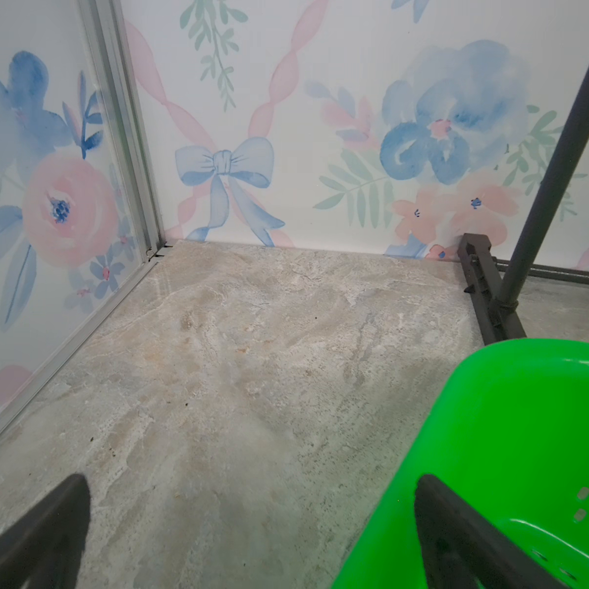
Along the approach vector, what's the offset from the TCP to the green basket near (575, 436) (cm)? About 5.3 cm
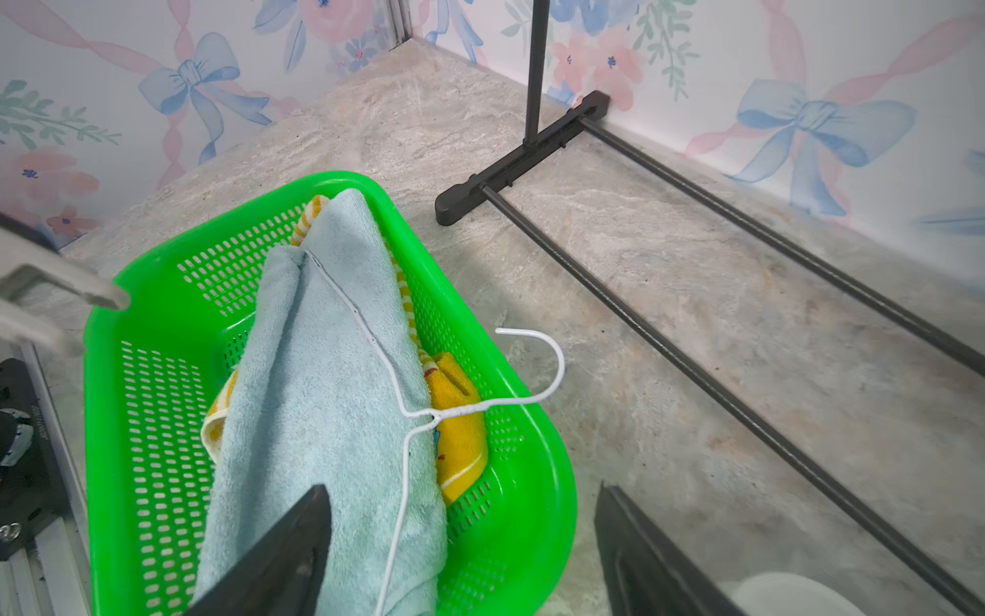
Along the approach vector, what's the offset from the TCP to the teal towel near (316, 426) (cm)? About 11.8 cm
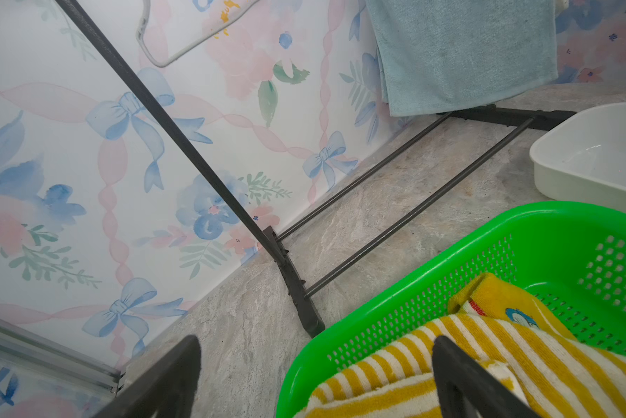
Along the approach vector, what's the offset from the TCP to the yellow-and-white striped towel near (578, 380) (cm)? About 3.6 cm
